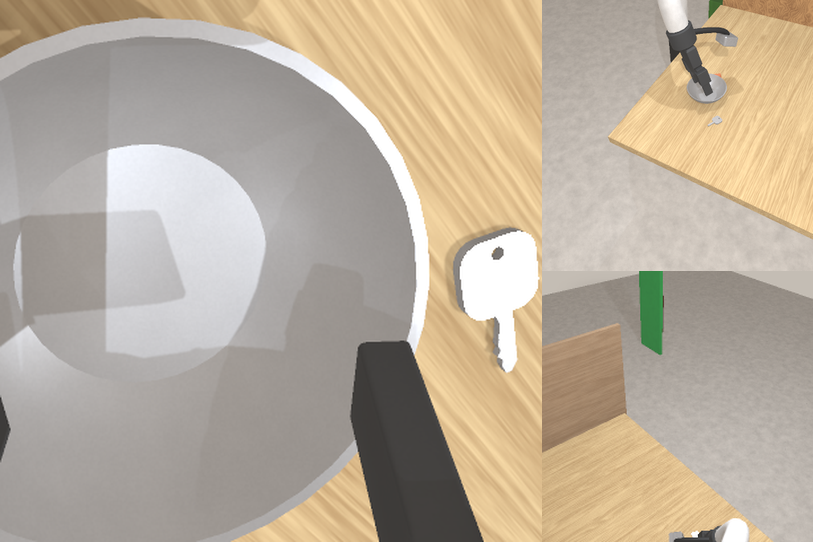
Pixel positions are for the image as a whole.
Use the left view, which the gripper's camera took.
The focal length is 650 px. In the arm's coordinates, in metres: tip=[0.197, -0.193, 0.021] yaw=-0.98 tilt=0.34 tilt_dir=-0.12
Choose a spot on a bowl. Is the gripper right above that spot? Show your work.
Bowl: at (139, 276)
Where the gripper would land: (152, 311)
Error right in the image ≈ -0.003 m
Error up in the image ≈ 0.010 m
Image right, in the arm's axes = (cos(yaw), sin(yaw)) = (cos(-0.98), sin(-0.98)) = (0.557, -0.830)
Image up, in the arm's axes = (-sin(yaw), cos(yaw)) = (0.830, 0.557)
Move = error right × image right + error up × image up = -0.003 × (0.557, -0.830) + 0.010 × (0.830, 0.557) = (0.007, 0.008) m
Target = tip + move = (0.197, -0.193) + (0.007, 0.008) = (0.204, -0.185) m
Length of the move = √(0.007² + 0.008²) = 0.011 m
Lined up (within 0.02 m)? 0.011 < 0.02, so yes
